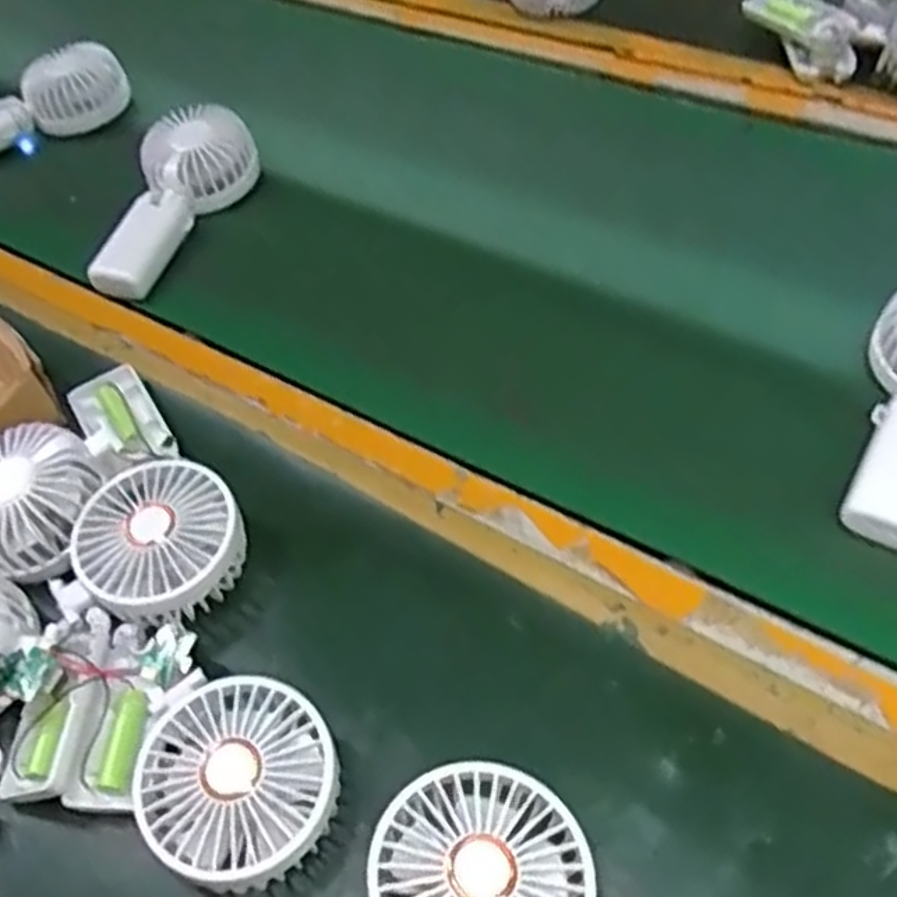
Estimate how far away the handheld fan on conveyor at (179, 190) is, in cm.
70.0
